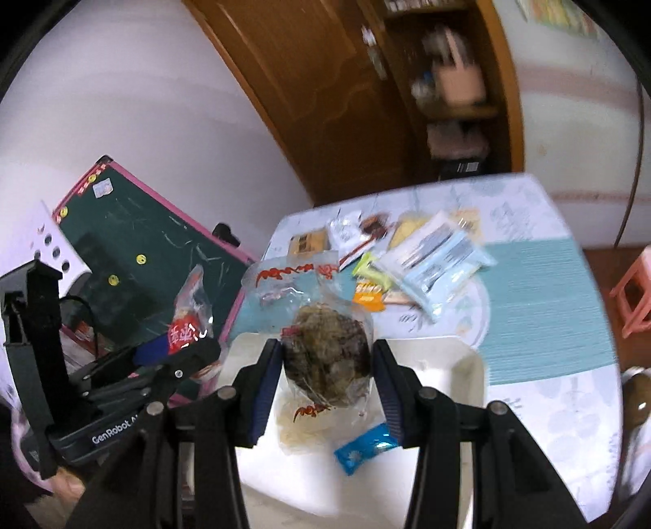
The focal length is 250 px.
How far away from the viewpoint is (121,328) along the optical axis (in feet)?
1.591

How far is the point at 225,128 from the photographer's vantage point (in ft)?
3.527

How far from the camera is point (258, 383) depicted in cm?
8.1

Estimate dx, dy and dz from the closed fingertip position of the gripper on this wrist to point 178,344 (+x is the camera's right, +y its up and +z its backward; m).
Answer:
(-0.110, -0.011, -0.027)

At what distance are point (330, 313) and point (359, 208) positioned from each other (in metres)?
0.488

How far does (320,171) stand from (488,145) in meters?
1.119

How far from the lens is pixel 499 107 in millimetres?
534

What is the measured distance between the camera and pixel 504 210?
0.369 metres

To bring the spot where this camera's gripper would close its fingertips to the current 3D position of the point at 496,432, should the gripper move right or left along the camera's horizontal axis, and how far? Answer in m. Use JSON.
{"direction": "right", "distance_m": 0.049}

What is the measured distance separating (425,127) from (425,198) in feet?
3.376

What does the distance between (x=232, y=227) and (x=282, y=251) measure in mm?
719

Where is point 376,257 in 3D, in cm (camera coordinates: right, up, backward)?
(7.4, 3.4, -36.2)

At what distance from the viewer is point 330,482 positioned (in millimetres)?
233

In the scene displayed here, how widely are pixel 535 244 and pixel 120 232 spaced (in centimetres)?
96.9

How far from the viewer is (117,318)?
0.484 metres

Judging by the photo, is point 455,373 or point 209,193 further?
point 209,193

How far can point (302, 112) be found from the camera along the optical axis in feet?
4.177

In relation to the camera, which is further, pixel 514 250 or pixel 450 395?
pixel 514 250

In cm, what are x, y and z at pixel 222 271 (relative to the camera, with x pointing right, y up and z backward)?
(-32.8, 2.9, -74.0)

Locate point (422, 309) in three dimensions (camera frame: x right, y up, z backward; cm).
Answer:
(13.9, -4.1, -33.9)

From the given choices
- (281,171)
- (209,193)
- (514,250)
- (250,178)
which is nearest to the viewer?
(514,250)

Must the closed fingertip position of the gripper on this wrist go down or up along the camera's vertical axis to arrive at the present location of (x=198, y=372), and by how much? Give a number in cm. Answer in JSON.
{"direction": "down", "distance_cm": 2.7}

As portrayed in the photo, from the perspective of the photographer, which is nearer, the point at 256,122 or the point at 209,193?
the point at 209,193

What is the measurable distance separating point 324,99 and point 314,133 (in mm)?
247

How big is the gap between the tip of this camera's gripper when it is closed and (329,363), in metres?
0.028

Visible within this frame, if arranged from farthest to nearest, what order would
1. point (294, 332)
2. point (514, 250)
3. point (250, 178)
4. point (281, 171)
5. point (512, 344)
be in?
point (281, 171)
point (250, 178)
point (514, 250)
point (512, 344)
point (294, 332)

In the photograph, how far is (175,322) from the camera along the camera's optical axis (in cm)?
16.5
